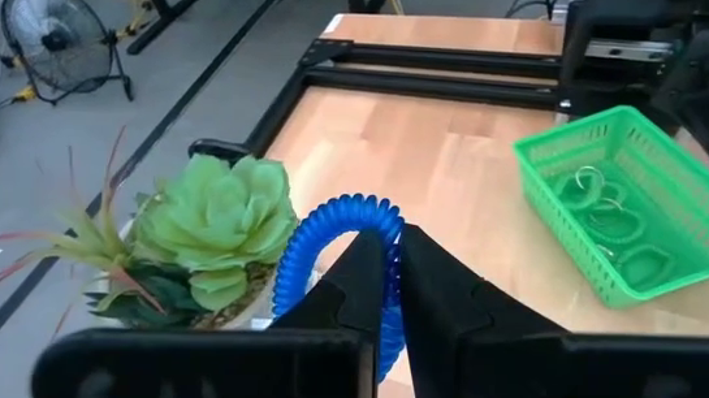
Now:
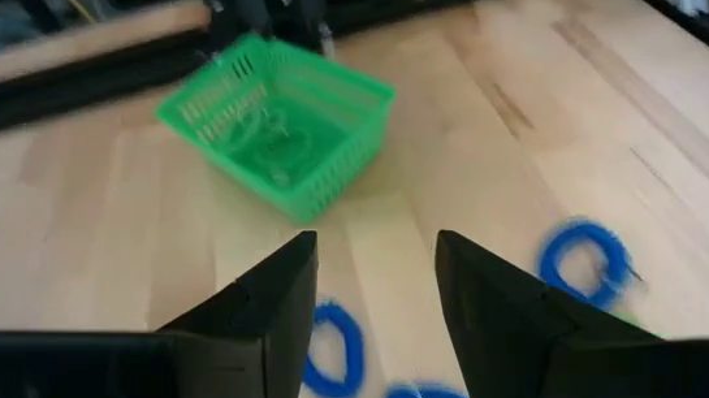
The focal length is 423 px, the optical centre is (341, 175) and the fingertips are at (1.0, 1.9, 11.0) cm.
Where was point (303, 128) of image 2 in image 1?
[638, 213]
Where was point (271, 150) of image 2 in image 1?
[596, 217]
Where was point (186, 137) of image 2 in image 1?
[534, 175]
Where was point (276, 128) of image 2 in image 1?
[613, 203]
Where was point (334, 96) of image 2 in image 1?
[692, 203]
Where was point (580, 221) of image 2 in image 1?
out of view
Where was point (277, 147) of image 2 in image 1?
[603, 217]
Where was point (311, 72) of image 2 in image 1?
[669, 160]
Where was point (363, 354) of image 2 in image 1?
out of view
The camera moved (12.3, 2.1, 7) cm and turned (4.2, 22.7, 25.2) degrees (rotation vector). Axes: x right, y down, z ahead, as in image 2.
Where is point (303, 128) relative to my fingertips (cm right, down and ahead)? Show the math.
In image 1: (638, 213)
Lens distortion: small
With the camera's turn undone = (638, 213) rotated by (-4.2, -22.7, -25.2) degrees = (434, 159)
Shift in x = 434 - 303 = 131 px
Pixels from centre = 434 - 341 = 93 px
Depth = (focal length * move right - pixels from centre * move ahead) / shift = (423 * 12.3 - 93 * 7) / 131 = (5202.9 - 651) / 131 = 4551.9 / 131 = 34.7 cm
Right of the camera = (x - centre x) * depth / focal length = (303 - 341) * 34.7 / 423 = -3.1 cm
Down from the camera = (y - centre y) * depth / focal length = (128 - 175) * 34.7 / 423 = -3.9 cm
From the fingertips = (right, down, depth) - fingertips = (-3.1, -3.9, 34.7) - (1.0, 1.9, 11.0) = (-4.1, -5.8, 23.7) cm
If I closed now, would that point be between the fingertips? no
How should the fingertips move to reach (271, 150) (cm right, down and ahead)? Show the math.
In image 1: (596, 217)
Lens distortion: small
With the camera's turn undone = (596, 217) rotated by (-4.2, -22.7, -25.2) degrees = (409, 176)
Shift in x = 409 - 271 = 138 px
Pixels from centre = 409 - 341 = 68 px
Depth = (focal length * move right - pixels from centre * move ahead) / shift = (423 * 12.3 - 68 * 7) / 138 = (5202.9 - 476) / 138 = 4726.9 / 138 = 34.3 cm
Right of the camera = (x - centre x) * depth / focal length = (271 - 341) * 34.3 / 423 = -5.7 cm
Down from the camera = (y - centre y) * depth / focal length = (150 - 175) * 34.3 / 423 = -2.0 cm
From the fingertips = (right, down, depth) - fingertips = (-5.7, -2.0, 34.3) - (1.0, 1.9, 11.0) = (-6.7, -3.9, 23.3) cm
If I closed now, would that point be between the fingertips? no
